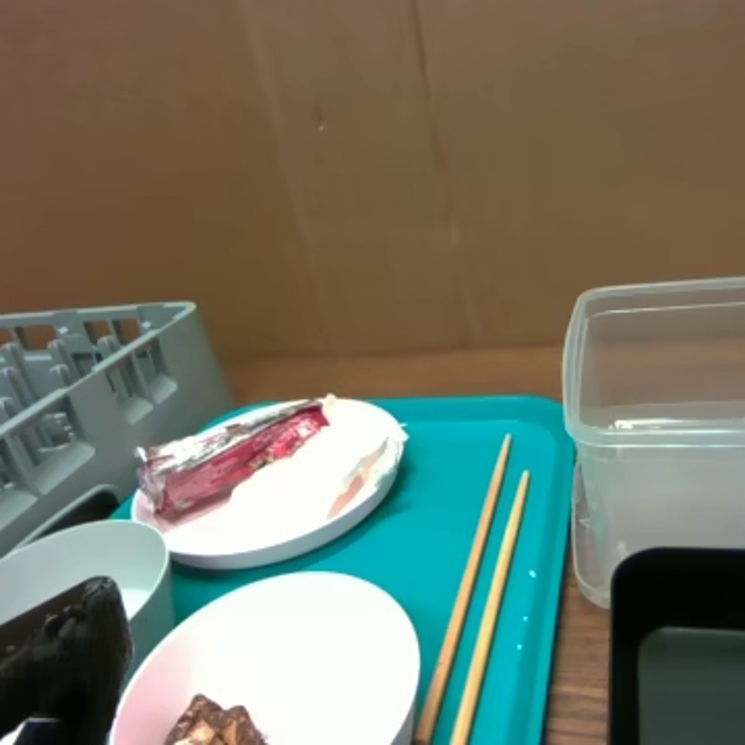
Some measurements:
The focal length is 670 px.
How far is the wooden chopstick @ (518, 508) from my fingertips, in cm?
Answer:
My estimate: 31.7 centimetres.
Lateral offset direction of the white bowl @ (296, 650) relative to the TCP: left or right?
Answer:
Left, judging by the image.
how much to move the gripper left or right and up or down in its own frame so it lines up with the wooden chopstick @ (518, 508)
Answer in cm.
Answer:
You'd move 4.2 centimetres to the right and 17.3 centimetres down.
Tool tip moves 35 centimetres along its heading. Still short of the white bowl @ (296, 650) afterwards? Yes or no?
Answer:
No.
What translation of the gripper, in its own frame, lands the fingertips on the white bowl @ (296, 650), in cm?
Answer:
Measured from the fingertips in gripper coordinates, the white bowl @ (296, 650) lies 7.2 centimetres to the left, 18.3 centimetres down and 16.2 centimetres forward.
